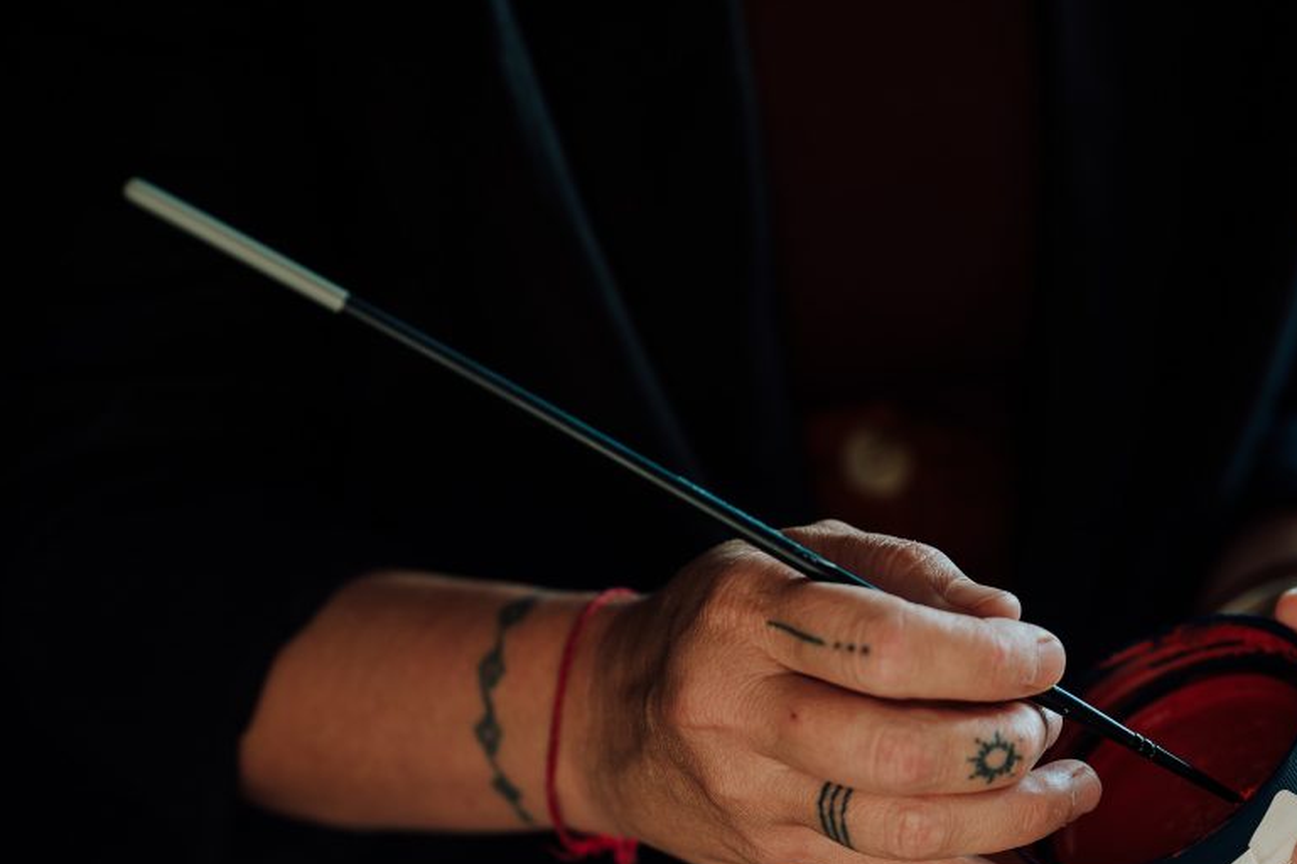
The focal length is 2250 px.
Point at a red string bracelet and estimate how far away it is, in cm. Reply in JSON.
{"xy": [552, 761], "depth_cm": 52.3}
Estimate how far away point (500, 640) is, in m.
0.528
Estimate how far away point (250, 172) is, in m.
0.564
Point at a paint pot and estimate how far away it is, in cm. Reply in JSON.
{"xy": [1230, 739], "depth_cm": 50.9}
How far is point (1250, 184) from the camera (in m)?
0.637
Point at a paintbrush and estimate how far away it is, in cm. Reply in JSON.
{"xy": [602, 446], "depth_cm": 45.7}
